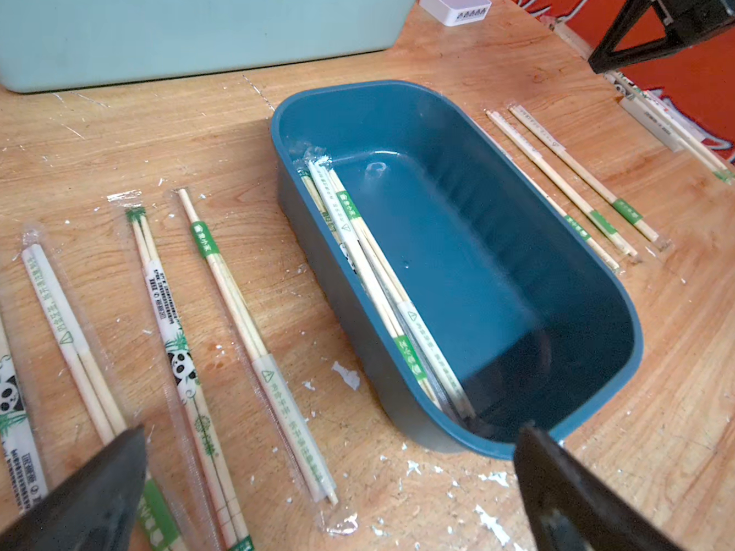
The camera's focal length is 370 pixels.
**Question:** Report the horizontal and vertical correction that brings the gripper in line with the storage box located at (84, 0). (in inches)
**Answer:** left by 6.6 inches, then up by 4.3 inches

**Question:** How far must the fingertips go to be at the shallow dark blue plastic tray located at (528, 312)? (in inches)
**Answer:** 9.2 inches

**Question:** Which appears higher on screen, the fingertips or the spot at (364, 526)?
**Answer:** the fingertips

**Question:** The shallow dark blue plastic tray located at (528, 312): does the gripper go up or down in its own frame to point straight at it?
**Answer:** down

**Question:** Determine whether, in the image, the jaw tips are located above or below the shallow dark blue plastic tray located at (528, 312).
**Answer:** below

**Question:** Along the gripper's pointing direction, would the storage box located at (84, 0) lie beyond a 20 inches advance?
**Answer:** no

